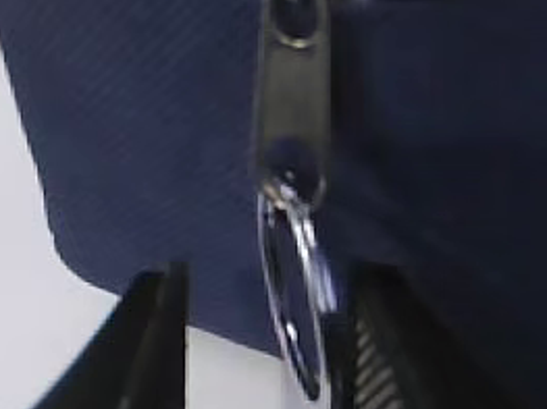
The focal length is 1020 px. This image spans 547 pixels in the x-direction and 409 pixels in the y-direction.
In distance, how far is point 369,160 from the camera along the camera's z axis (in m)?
0.113

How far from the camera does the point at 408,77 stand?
0.103m

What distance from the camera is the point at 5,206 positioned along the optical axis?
9.04 inches

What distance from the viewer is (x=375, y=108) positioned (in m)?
0.107

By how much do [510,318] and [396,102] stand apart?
3.6 centimetres

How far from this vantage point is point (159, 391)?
0.322 feet

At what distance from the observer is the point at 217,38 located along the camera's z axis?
0.112m

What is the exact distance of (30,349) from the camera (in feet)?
0.676

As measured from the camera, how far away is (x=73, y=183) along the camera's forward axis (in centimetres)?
15.6

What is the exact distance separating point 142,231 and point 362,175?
51 millimetres

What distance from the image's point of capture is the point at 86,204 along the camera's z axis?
16.0 centimetres

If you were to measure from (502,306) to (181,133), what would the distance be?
0.146ft

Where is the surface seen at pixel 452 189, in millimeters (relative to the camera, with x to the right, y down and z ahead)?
(20, -2, 113)

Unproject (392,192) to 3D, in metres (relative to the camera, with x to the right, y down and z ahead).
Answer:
(0.013, -0.001, 0.116)

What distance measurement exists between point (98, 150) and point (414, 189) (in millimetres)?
50

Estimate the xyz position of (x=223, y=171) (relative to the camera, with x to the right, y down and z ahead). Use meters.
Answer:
(-0.006, -0.004, 0.129)

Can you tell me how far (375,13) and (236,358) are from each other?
109mm

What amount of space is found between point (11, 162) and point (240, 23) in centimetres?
14.1
